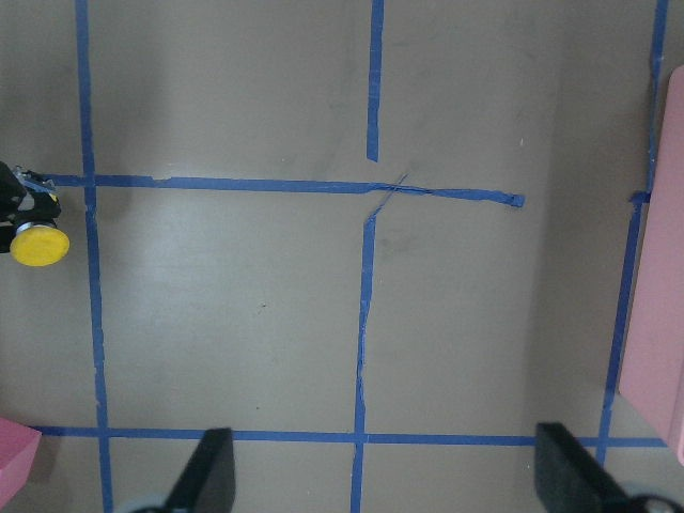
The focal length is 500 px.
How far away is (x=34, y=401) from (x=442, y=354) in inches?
15.27

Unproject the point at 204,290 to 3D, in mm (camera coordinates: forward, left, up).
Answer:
(449, 126, -29)

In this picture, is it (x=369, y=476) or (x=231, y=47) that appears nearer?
(x=231, y=47)

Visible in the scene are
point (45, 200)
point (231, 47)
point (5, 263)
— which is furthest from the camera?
point (5, 263)

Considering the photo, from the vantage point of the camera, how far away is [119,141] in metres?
0.425

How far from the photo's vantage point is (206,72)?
41.5 centimetres

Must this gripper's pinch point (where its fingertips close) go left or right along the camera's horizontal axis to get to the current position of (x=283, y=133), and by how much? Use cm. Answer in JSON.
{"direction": "left", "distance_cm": 6.3}

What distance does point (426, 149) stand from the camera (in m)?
0.429

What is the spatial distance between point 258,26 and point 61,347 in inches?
13.31

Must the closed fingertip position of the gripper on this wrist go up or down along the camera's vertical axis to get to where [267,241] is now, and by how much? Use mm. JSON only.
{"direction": "up", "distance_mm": 73}

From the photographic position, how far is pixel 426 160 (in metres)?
0.431

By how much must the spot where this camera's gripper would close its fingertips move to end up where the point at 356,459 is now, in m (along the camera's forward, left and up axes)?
(0.322, 0.000, -0.138)

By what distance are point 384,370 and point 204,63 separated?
313mm

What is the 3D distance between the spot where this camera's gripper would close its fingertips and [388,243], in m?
0.294

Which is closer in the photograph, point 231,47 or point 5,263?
point 231,47

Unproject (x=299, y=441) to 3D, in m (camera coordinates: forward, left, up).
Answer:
(0.479, 0.042, -0.177)

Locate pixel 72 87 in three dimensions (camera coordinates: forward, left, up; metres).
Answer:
(0.416, 0.228, 0.144)

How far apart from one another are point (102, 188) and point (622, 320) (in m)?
0.485

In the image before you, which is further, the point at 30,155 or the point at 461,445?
the point at 461,445

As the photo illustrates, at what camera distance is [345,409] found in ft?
1.551

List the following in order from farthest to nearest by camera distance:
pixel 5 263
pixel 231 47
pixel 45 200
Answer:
pixel 5 263 → pixel 231 47 → pixel 45 200

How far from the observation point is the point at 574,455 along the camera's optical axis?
123mm

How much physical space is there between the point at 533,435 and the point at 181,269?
369mm

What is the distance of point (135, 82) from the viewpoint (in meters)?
0.416

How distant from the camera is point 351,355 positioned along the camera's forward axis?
18.22 inches

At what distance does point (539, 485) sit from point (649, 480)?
0.456 metres

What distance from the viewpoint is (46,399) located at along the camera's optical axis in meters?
0.467
